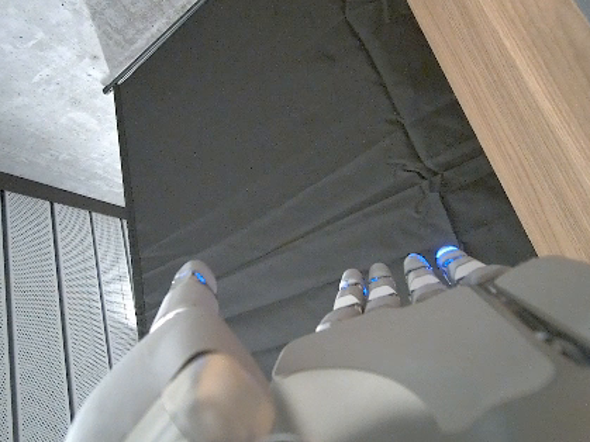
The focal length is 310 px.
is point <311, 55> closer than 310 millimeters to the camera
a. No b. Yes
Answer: a. No
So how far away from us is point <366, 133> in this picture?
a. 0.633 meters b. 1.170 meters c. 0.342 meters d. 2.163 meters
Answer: a. 0.633 meters
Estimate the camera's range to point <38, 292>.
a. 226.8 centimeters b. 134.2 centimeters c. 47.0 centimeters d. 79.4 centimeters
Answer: b. 134.2 centimeters
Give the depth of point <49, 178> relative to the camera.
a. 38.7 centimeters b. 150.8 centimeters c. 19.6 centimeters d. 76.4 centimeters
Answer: b. 150.8 centimeters
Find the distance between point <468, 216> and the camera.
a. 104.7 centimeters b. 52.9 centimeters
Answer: b. 52.9 centimeters
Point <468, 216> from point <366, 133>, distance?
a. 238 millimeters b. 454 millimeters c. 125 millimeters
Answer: a. 238 millimeters
